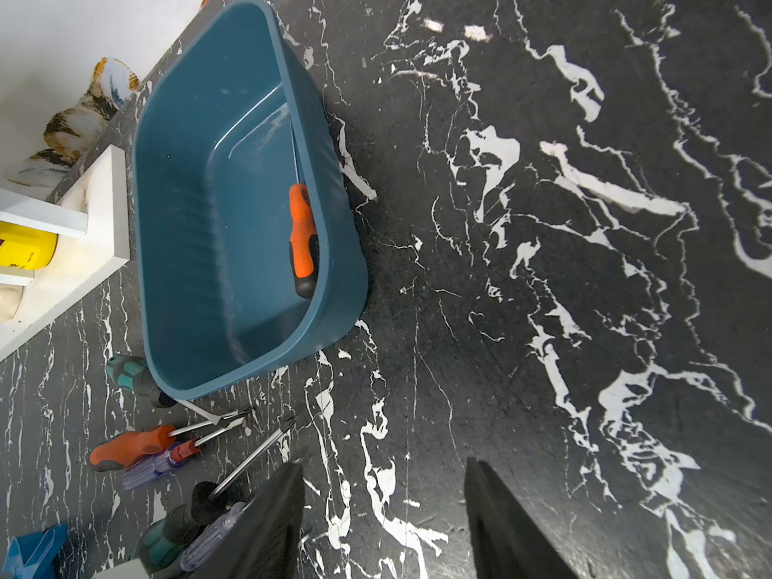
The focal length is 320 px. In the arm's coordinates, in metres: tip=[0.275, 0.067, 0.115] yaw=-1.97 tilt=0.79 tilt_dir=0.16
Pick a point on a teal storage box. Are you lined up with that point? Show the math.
Teal storage box: pixel (196, 225)
Where the gripper would land if lowered vertically: (470, 421)
Offset right in the picture ≈ -0.233 m
Offset up in the picture ≈ 0.141 m
Picture right, in the arm's axes = (cos(yaw), sin(yaw)) = (cos(-1.97), sin(-1.97)) = (-0.389, -0.921)
Picture up, in the arm's axes = (-sin(yaw), cos(yaw)) = (0.921, -0.389)
Move = offset right × picture right + offset up × picture up = -0.233 × (-0.389, -0.921) + 0.141 × (0.921, -0.389) = (0.220, 0.160) m
New position = tip + move = (0.275, 0.067) + (0.220, 0.160) = (0.495, 0.227) m
Distance to move = √(0.220² + 0.160²) = 0.272 m
Lined up (within 0.02 m)? 0.272 ≥ 0.02, so no
